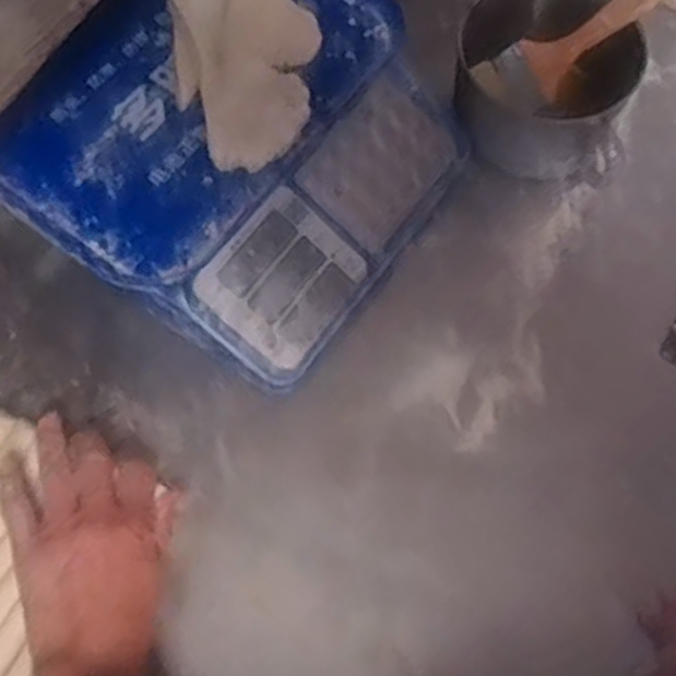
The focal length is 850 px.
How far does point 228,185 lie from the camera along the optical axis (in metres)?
0.583

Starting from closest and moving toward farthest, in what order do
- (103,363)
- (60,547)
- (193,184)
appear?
(60,547) → (193,184) → (103,363)

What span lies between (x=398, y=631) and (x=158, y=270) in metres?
0.287

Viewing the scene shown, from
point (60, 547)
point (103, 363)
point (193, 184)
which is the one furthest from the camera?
point (103, 363)

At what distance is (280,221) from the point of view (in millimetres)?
621

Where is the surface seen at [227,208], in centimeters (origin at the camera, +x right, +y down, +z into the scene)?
(-7.5, -8.9, 57.8)

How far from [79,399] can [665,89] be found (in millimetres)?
556

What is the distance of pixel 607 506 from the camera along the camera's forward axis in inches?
23.91

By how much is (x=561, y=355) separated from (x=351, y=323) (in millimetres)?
162

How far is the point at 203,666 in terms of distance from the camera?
57.3 cm

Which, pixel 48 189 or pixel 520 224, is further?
pixel 520 224

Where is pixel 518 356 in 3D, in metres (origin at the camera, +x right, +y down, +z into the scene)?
(0.137, 0.013, 0.643)

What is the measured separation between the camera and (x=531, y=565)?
59.7cm

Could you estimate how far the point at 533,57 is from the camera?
2.249ft

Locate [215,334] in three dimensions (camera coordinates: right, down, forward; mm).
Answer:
(-85, -4, 602)

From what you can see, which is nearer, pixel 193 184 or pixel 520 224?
pixel 193 184

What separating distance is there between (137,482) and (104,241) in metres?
0.162

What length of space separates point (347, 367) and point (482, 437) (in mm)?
110

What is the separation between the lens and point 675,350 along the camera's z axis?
2.127ft

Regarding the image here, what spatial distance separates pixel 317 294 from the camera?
24.80 inches

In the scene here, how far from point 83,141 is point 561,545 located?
17.31 inches

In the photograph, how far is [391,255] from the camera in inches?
25.74
